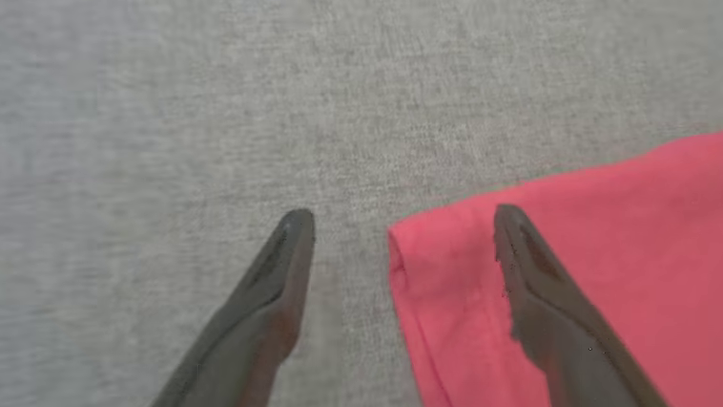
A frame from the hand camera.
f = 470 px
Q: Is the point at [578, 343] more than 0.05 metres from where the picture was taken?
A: yes
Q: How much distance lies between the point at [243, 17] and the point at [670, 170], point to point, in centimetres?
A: 13.3 centimetres
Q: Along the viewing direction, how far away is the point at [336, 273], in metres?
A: 0.118 metres
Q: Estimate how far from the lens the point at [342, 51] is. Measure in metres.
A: 0.132 metres
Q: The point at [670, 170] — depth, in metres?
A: 0.132 metres
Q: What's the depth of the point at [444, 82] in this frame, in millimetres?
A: 134 millimetres
